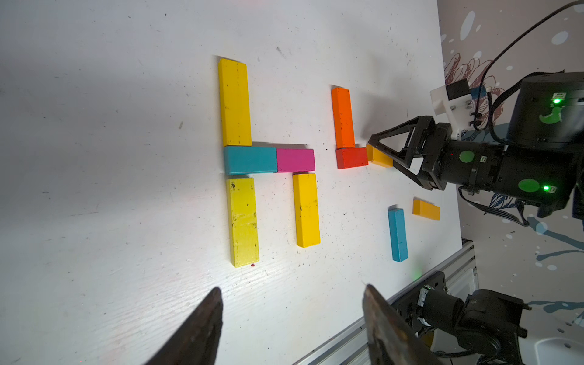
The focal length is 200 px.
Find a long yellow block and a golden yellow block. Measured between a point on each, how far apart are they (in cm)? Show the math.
Long yellow block: at (240, 186), depth ≈ 22.2 cm
Golden yellow block: at (303, 180), depth ≈ 26.7 cm
Gap across the image ≈ 7.1 cm
Depth gap = 26.7 − 22.2 = 4.5 cm
Distance = √(gap across the image² + depth gap²) = √(7.1² + 4.5²) = 8.4 cm
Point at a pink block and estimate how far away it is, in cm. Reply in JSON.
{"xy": [295, 160], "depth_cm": 26.3}
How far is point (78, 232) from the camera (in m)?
0.16
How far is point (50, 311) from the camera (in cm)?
15.2
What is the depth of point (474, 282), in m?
0.58
